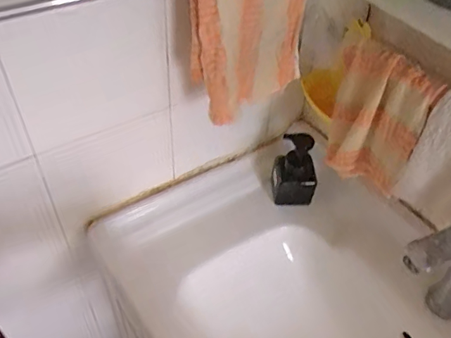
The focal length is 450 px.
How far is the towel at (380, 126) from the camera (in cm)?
59.8
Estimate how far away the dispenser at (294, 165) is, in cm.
77.2
